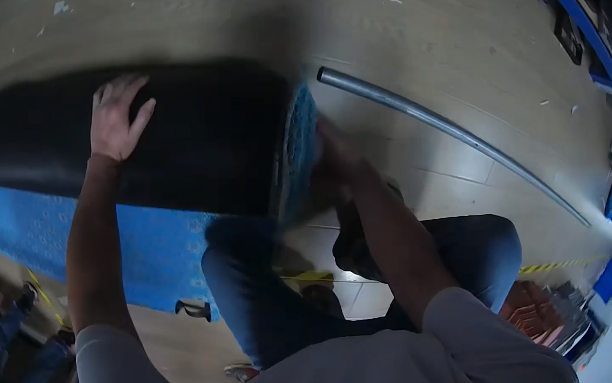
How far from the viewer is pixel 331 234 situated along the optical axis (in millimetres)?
683

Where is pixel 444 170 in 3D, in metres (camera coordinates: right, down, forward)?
(0.393, -0.061, 0.659)

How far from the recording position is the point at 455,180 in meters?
0.660

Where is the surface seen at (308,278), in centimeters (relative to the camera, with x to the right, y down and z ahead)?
(0.8, 25.9, 74.5)

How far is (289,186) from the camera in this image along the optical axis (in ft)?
1.224

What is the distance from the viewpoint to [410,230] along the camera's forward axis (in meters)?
0.355

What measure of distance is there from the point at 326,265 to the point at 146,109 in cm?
61.3

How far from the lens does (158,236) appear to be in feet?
2.138

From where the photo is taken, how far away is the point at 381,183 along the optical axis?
0.392 meters

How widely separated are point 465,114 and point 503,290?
1.453 ft

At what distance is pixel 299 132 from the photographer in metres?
0.353

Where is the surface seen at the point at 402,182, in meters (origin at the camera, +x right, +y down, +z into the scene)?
(0.249, -0.023, 0.635)

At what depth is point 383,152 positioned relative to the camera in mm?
619

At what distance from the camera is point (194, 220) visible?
627 mm
